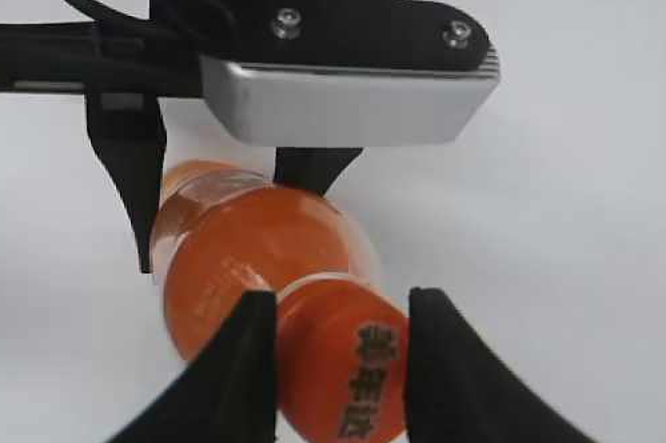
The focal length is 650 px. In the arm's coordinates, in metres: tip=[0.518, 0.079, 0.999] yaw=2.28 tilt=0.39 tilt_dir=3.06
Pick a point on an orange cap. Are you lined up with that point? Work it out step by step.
Orange cap: at (351, 376)
Where the gripper would land: (345, 344)
Error right in the image: about -0.002 m
Error up in the image: about -0.002 m
Image right, in the arm's axes = (cos(yaw), sin(yaw)) = (cos(2.28), sin(2.28)) = (-0.651, 0.759)
Image up, in the arm's axes = (-sin(yaw), cos(yaw)) = (-0.759, -0.651)
Move = error right * image right + error up * image up = -0.002 * (-0.651, 0.759) + (-0.002) * (-0.759, -0.651) = (0.003, 0.000) m
Target = tip + move = (0.518, 0.079) + (0.003, 0.000) = (0.521, 0.079) m
Distance to move = sqrt(0.003^2 + 0.000^2) = 0.003 m
Lined up (within 0.02 m)? 0.003 < 0.02, so yes
